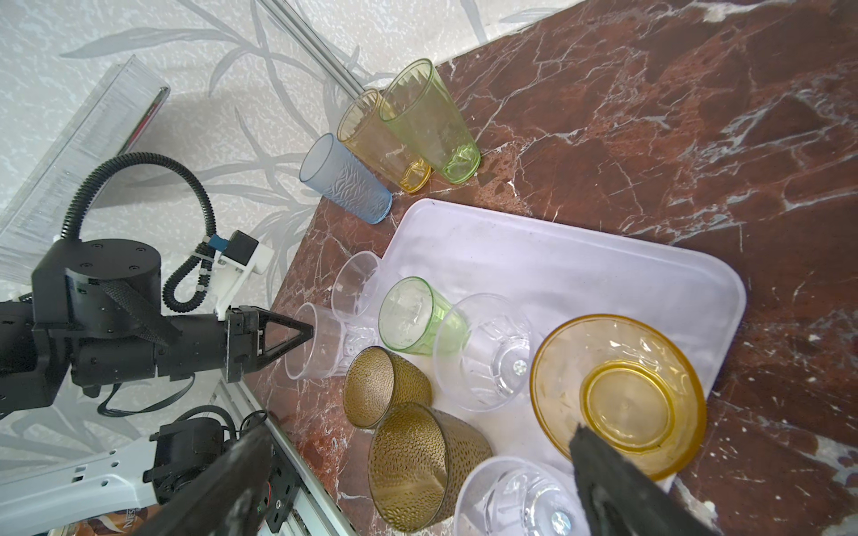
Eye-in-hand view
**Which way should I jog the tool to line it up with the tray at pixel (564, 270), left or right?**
Right.

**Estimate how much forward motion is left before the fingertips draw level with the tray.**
About 20.8 centimetres.

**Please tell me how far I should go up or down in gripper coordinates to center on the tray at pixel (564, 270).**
Down by 4.7 centimetres.

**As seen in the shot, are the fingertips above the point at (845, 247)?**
No.

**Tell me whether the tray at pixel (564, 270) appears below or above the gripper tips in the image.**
Above.

